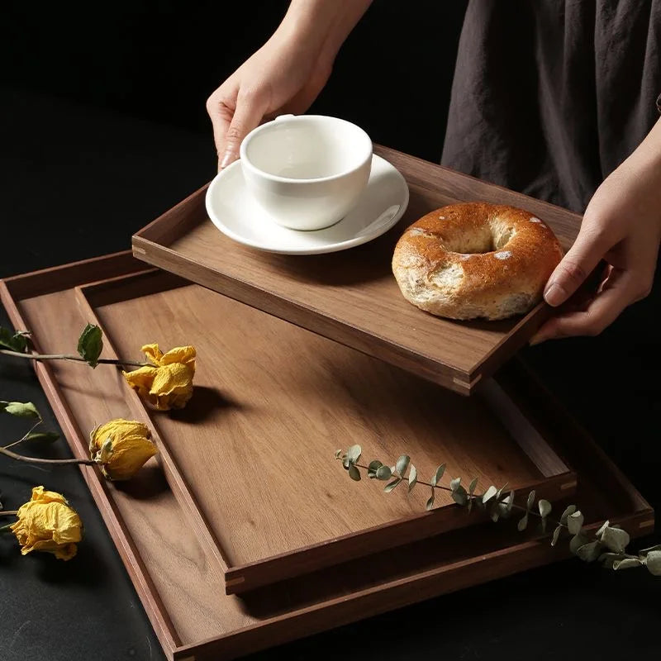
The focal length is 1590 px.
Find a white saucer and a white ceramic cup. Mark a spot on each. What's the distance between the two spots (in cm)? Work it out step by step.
White saucer: pixel (316, 242), depth ≈ 116.5 cm
White ceramic cup: pixel (306, 169), depth ≈ 121.8 cm
Offset across the image ≈ 5.9 cm
Depth offset = 121.8 − 116.5 = 5.3 cm
Straight-line distance = √(offset across the image² + depth offset²) = √(5.9² + 5.3²) = 7.9 cm
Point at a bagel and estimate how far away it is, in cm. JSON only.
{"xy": [475, 260], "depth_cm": 109.0}
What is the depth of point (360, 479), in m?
1.092
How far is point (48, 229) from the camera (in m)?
1.466
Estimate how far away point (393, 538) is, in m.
1.059
